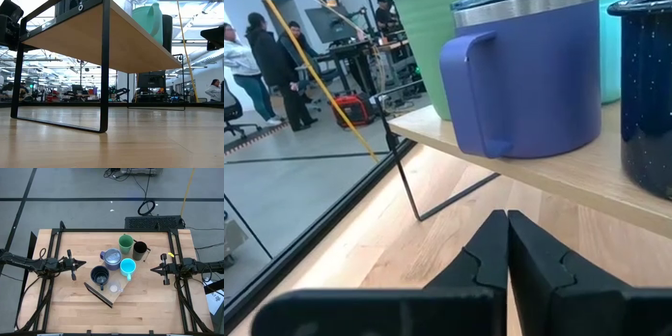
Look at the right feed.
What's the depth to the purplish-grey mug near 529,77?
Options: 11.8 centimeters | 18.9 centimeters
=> 18.9 centimeters
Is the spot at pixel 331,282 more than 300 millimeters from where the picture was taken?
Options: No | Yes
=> Yes
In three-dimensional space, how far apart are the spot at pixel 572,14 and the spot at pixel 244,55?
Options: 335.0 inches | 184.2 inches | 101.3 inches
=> 184.2 inches
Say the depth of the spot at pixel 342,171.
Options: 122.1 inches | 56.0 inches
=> 122.1 inches
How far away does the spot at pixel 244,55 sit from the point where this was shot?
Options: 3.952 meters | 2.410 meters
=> 3.952 meters
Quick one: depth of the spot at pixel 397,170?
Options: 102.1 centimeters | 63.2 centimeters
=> 63.2 centimeters
